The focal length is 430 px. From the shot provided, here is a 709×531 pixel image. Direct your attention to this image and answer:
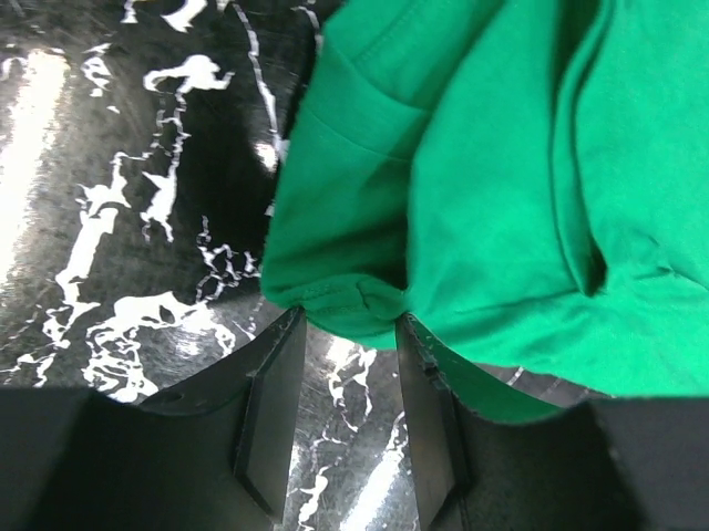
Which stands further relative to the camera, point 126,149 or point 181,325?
point 181,325

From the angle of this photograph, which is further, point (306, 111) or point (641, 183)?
point (641, 183)

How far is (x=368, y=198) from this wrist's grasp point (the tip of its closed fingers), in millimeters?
45

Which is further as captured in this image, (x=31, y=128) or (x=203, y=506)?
(x=31, y=128)

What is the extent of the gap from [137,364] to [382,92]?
126mm

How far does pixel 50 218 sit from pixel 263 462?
0.095 meters

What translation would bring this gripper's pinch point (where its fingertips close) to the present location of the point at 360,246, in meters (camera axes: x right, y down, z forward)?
(0.004, -0.028, 0.010)

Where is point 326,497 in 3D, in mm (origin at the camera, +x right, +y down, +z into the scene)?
(-15, 114, 215)

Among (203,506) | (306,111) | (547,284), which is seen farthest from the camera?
(547,284)

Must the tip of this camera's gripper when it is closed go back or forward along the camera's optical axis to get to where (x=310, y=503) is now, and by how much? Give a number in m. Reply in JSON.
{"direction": "forward", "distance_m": 0.064}

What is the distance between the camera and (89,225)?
0.422ft

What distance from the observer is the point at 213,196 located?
14.0 centimetres

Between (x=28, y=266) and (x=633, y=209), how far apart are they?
24.9 cm

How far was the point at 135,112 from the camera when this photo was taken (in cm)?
12.3

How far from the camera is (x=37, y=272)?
0.419 feet

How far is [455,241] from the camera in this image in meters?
0.171

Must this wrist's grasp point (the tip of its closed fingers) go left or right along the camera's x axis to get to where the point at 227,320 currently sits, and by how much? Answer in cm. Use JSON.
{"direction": "left", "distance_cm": 4.5}

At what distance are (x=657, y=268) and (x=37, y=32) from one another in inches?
10.99

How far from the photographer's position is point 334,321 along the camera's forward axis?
15.7 centimetres

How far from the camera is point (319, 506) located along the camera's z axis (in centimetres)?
21.6

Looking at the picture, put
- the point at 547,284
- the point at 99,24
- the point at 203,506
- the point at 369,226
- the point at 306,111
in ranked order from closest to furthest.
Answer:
the point at 203,506 → the point at 99,24 → the point at 306,111 → the point at 369,226 → the point at 547,284

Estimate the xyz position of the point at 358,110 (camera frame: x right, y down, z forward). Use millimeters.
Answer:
(1, -53, 142)

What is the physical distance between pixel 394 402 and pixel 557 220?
0.370 feet

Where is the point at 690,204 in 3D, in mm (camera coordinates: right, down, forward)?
(183, -36, 234)

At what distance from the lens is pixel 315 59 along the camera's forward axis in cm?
13.7

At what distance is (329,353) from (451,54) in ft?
0.405

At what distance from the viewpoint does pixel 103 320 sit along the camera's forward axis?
141 millimetres
